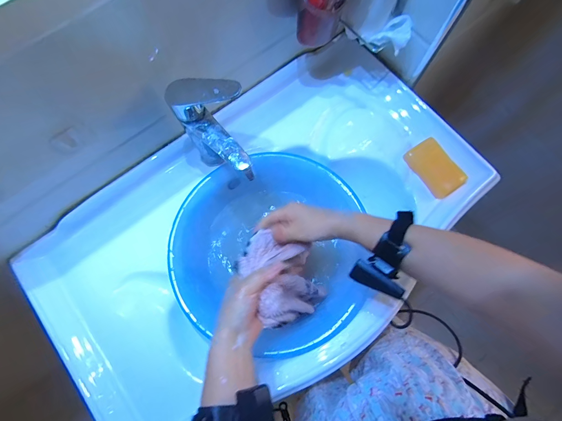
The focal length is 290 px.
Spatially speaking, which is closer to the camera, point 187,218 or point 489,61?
point 187,218

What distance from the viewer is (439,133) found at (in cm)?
56.4

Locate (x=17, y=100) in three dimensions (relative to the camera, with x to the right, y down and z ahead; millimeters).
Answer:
(-296, -124, 330)

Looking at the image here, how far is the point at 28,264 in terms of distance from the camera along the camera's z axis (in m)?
0.496

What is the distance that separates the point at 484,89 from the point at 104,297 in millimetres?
1268

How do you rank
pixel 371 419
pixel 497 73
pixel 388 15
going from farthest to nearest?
pixel 497 73
pixel 388 15
pixel 371 419

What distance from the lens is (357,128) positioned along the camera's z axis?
600 millimetres

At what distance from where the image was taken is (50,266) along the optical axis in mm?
501

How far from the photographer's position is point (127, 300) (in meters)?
0.515

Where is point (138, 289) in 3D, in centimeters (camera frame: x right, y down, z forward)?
(-25.3, 14.0, 52.3)

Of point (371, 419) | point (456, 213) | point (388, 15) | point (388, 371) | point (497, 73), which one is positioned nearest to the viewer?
point (371, 419)

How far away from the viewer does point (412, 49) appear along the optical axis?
549mm

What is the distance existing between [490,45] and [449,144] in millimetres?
620

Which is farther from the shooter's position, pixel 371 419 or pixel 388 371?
pixel 388 371

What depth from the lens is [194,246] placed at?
54.7cm

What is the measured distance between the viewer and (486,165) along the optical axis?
0.546m

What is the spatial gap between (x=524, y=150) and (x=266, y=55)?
100.4cm

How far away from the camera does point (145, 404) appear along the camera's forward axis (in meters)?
0.461

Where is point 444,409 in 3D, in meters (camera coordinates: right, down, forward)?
(0.183, 0.223, 0.329)

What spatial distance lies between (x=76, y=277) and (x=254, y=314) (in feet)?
1.164

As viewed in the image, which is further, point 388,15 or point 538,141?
point 538,141

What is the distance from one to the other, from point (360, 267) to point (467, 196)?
1.025ft

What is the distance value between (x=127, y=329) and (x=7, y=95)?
372mm
